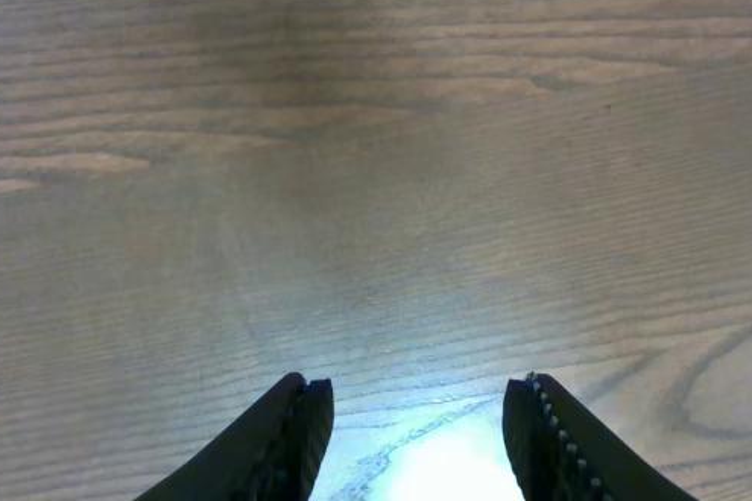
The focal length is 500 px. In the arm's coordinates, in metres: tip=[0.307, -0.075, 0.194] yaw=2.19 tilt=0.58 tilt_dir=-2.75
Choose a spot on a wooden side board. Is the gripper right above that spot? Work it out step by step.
Wooden side board: pixel (626, 236)
Spot straight below the gripper: (368, 321)
Offset right in the picture ≈ 0.167 m
Offset up in the picture ≈ 0.054 m
Picture right, in the arm's axes = (cos(yaw), sin(yaw)) = (cos(2.19), sin(2.19)) = (-0.580, 0.814)
Picture up, in the arm's axes = (-sin(yaw), cos(yaw)) = (-0.814, -0.580)
Move = offset right × picture right + offset up × picture up = 0.167 × (-0.580, 0.814) + 0.054 × (-0.814, -0.580) = (-0.141, 0.105) m
Target = tip + move = (0.307, -0.075) + (-0.141, 0.105) = (0.166, 0.030) m
Distance to move = √((-0.141)² + 0.105²) = 0.176 m
Lined up (within 0.02 m)? 0.176 ≥ 0.02, so no
